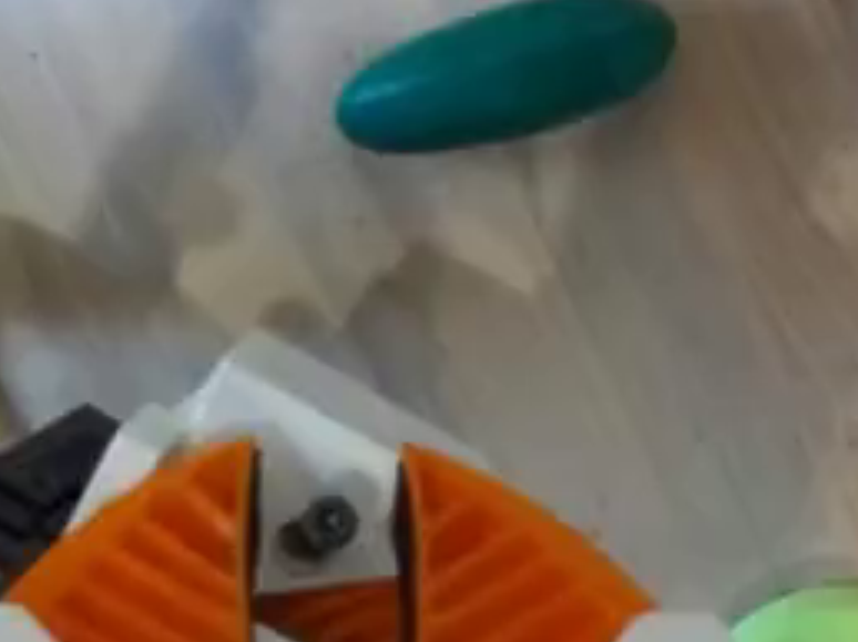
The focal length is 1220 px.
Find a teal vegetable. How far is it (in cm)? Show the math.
Position in the image: (507, 64)
Endpoints: (339, 129), (673, 18)
Size in pixels = √((673 - 339)² + (129 - 18)²) = 352 px
Real size ≈ 8.9 cm
Distance from the camera = focal length × real size / size in pixels = 1220 × 8.9 / 352 = 30.8 cm
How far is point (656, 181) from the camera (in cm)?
33.4
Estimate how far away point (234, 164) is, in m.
0.361
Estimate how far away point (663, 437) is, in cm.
35.5
